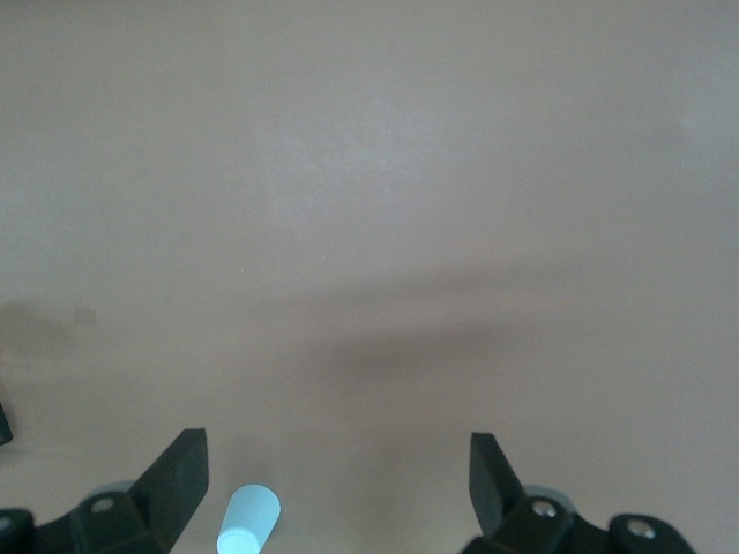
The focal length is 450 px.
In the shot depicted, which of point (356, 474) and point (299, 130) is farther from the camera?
point (356, 474)

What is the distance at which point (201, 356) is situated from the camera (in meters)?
0.63

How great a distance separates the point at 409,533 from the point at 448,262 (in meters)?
0.41

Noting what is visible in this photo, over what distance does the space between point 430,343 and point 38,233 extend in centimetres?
55.5

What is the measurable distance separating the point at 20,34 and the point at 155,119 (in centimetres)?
19.4

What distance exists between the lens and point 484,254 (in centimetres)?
59.5

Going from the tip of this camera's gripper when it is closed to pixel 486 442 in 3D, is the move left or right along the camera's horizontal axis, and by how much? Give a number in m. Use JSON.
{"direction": "right", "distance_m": 0.046}

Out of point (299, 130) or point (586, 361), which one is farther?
point (586, 361)

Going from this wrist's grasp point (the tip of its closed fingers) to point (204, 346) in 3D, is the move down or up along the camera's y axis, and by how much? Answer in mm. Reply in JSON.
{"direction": "down", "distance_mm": 36}

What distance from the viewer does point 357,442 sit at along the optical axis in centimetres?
64.1

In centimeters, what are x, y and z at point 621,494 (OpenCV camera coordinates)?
(36.4, 31.5, 64.5)

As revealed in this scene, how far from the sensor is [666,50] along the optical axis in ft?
1.81

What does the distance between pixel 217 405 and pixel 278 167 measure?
346 millimetres

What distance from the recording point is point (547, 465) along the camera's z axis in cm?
64.0

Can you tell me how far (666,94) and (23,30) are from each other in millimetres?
818

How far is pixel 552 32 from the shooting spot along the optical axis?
0.55 meters

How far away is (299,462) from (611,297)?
49.5 cm

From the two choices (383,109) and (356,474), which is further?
(356,474)

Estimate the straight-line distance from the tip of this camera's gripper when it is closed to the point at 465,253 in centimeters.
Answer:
46.2

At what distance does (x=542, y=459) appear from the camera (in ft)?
2.10

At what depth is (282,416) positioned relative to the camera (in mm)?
637

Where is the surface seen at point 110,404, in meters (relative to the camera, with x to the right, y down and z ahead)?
(-0.379, 0.182, 0.641)

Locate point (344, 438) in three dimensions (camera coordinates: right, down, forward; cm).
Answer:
(-4.0, 22.9, 64.1)

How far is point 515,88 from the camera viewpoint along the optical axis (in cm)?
56.2

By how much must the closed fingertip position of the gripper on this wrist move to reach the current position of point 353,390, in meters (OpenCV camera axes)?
(-0.015, 0.098, 0.465)
